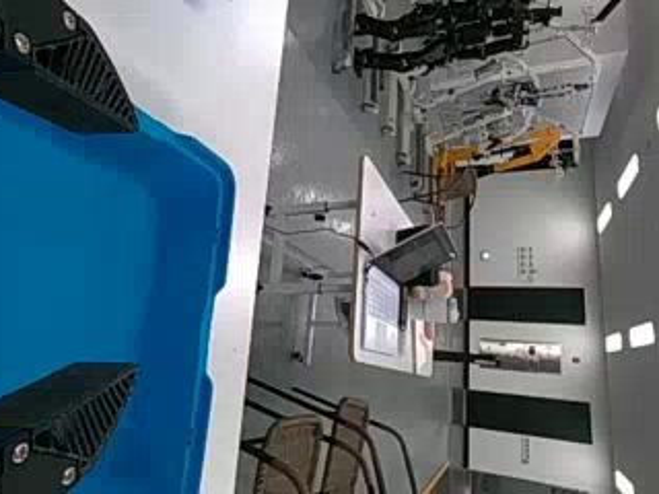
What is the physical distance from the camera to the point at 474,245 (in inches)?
303.93

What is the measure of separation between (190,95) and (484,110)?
5.082 metres

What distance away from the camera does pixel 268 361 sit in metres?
2.129

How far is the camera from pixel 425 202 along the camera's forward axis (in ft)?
17.671

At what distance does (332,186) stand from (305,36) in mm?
937

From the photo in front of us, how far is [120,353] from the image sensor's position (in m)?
0.386

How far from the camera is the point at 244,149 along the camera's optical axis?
59.3cm

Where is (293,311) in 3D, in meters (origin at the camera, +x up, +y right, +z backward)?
(-0.347, -0.198, -2.389)

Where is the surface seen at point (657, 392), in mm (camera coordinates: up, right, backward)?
(-1588, 3573, -5134)

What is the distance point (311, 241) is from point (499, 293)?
18.596 ft

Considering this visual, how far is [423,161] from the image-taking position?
18.091 ft

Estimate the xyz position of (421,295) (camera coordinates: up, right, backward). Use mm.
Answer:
(-182, 339, -1709)

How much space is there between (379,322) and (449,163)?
17.280 ft

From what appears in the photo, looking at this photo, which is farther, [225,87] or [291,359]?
[291,359]

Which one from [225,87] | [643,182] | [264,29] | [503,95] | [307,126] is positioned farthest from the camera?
[643,182]

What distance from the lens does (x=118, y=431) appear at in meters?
0.390

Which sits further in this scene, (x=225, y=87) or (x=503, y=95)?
(x=503, y=95)

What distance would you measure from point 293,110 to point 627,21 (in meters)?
5.302

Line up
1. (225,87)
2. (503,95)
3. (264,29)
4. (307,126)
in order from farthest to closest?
(503,95) > (307,126) > (264,29) > (225,87)

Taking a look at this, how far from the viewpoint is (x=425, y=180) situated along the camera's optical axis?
553.4 centimetres

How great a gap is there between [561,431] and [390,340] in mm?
6898

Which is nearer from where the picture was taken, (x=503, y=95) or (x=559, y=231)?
(x=503, y=95)

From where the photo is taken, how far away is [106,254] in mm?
375
